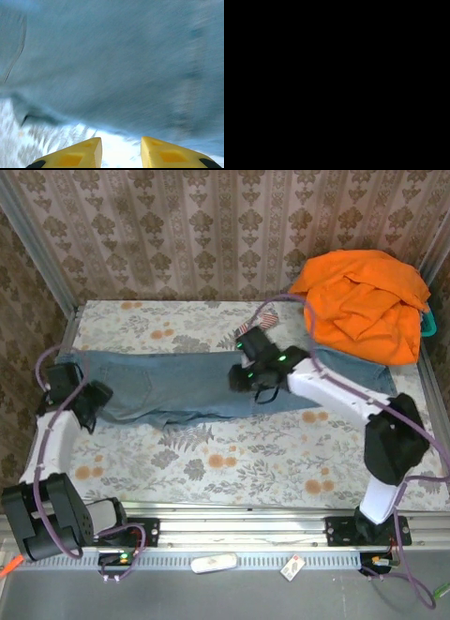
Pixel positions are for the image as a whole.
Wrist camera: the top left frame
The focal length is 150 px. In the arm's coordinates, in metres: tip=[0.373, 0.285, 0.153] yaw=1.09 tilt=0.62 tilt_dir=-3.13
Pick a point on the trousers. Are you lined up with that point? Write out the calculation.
Trousers: pixel (122, 63)
Where the gripper would land if lowered straight down: (148, 119)
Error right in the image: about -0.040 m
Error up in the image: about 0.092 m
Image right, in the arm's axes = (cos(yaw), sin(yaw)) = (cos(1.09), sin(1.09)) = (0.462, 0.887)
Image up, in the arm's axes = (-sin(yaw), cos(yaw)) = (-0.887, 0.462)
Move = error right * image right + error up * image up = -0.040 * (0.462, 0.887) + 0.092 * (-0.887, 0.462) = (-0.100, 0.007) m
Target = tip + move = (0.373, 0.285) + (-0.100, 0.007) = (0.273, 0.292) m
Distance to move = sqrt((-0.100)^2 + 0.007^2) = 0.100 m
Lined up (within 0.02 m)? 0.100 >= 0.02, so no
